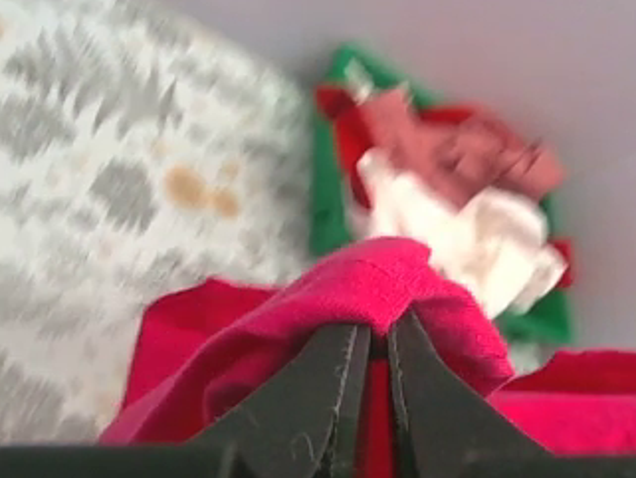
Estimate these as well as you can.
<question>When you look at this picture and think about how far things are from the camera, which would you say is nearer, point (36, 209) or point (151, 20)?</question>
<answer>point (36, 209)</answer>
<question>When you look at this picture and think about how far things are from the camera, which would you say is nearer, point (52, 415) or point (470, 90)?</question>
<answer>point (52, 415)</answer>
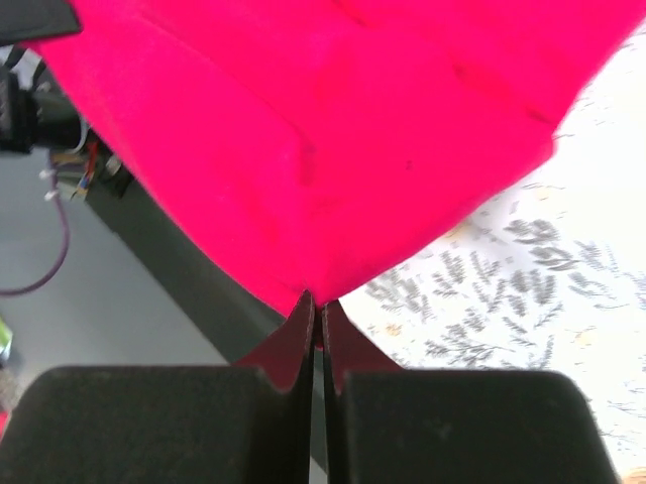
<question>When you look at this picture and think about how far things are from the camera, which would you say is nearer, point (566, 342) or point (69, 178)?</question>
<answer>point (566, 342)</answer>
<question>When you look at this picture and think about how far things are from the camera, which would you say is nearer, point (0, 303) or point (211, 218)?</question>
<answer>point (211, 218)</answer>
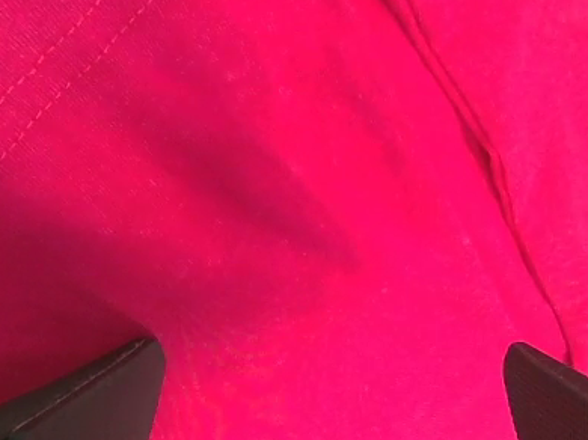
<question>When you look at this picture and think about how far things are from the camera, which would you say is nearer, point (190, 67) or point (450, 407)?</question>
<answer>point (190, 67)</answer>
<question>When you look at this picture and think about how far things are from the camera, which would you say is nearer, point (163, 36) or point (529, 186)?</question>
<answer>point (163, 36)</answer>
